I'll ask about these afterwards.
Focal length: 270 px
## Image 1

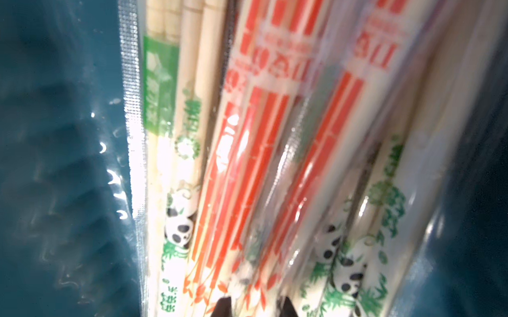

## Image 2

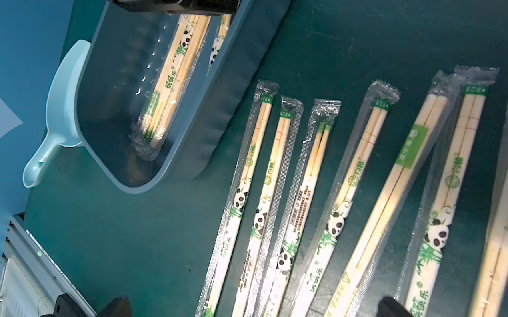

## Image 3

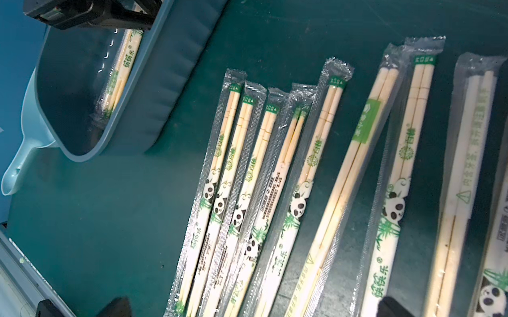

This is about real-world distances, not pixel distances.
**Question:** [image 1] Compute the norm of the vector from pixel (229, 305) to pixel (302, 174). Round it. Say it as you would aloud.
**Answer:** Five centimetres.

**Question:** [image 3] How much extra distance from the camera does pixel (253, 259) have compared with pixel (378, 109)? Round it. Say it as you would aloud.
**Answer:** Four centimetres.

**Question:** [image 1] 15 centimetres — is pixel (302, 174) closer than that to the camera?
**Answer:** Yep.

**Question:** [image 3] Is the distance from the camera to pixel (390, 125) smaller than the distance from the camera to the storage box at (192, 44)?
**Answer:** Yep.

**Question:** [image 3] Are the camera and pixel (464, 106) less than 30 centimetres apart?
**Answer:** Yep.

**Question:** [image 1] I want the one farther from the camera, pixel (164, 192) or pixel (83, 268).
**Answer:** Pixel (83, 268).

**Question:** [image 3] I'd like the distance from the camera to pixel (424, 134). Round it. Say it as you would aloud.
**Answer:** Seventeen centimetres.

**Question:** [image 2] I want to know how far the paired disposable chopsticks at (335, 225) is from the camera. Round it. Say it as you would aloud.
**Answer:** Twenty centimetres.

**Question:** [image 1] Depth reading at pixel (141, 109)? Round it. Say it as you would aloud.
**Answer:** Eight centimetres.

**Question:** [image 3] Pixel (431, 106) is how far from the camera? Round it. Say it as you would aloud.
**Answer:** Seventeen centimetres.

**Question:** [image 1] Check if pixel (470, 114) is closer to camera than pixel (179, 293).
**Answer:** Yep.

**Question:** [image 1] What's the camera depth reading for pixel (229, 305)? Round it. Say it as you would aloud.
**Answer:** Nine centimetres.

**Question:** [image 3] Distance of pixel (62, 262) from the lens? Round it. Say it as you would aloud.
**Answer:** Thirty-five centimetres.

